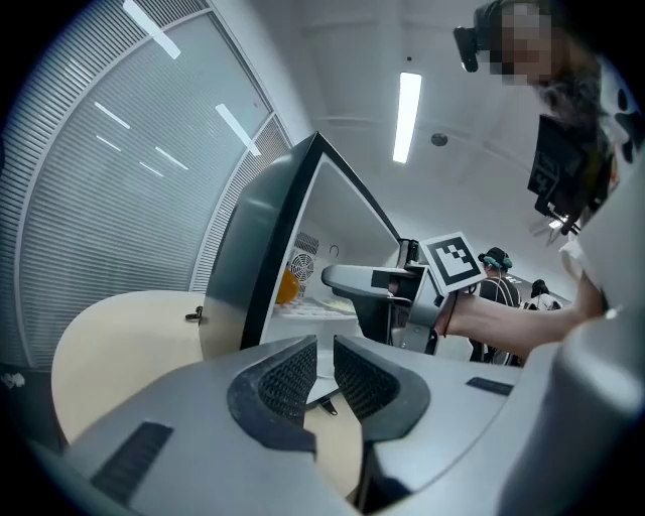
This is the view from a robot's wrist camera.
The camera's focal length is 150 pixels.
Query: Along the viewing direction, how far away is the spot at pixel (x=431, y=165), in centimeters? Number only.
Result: 219.1
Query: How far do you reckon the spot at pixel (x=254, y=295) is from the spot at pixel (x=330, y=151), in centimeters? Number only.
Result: 21.3
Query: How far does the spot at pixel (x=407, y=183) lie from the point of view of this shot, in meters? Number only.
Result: 2.636
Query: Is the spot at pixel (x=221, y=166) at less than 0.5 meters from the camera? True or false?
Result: false
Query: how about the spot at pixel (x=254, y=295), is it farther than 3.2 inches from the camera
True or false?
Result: true
